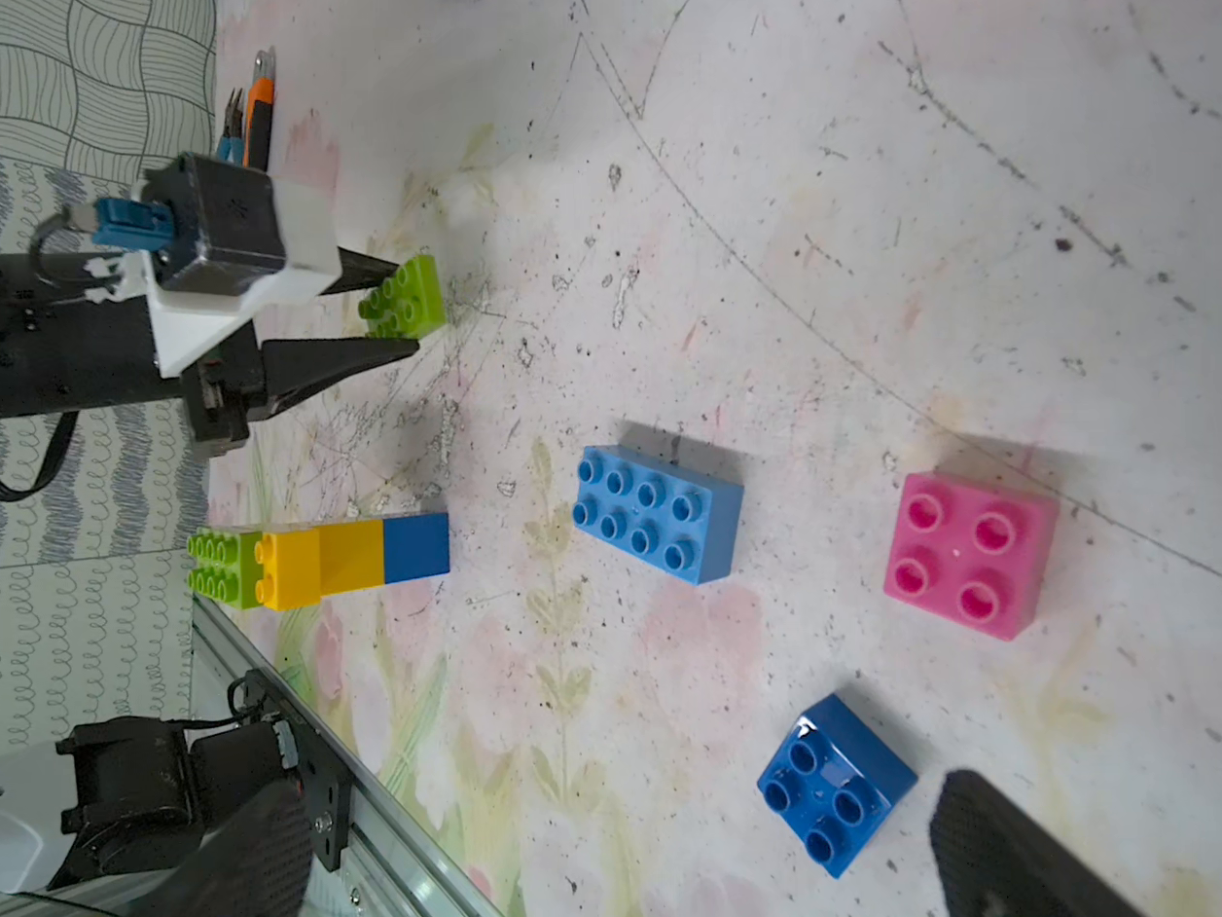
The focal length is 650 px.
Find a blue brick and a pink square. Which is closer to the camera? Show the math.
Blue brick: pixel (832, 782), depth ≈ 18.9 cm
Pink square: pixel (968, 555), depth ≈ 16.2 cm
Comparison: 16.2 < 18.9
Answer: pink square
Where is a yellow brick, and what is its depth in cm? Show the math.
Pixel: (287, 555)
Opposite edges: (285, 533), (289, 608)
Size in the image = √((289 - 285)² + (608 - 533)²) = 75 px
True size ≈ 3.1 cm
Distance from the camera = focal length × true size / size in the image = 650 × 3.1 / 75 = 26.9 cm
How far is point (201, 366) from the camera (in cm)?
25.7
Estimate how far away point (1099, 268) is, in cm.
15.9
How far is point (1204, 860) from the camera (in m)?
0.147
